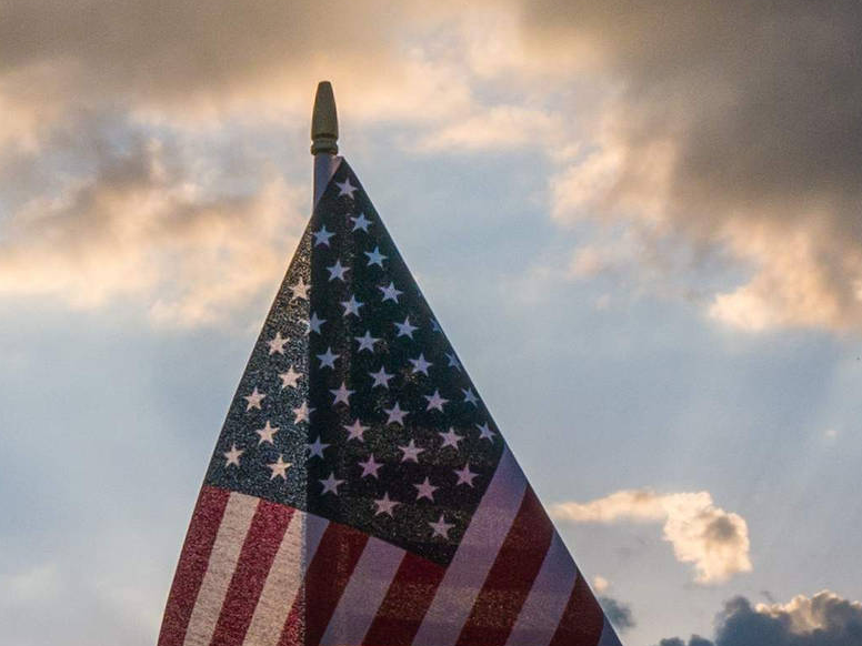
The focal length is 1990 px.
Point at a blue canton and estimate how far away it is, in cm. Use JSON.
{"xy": [360, 393], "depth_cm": 85.5}
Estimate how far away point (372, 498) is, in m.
0.84
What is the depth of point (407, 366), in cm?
85.7
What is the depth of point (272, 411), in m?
0.86
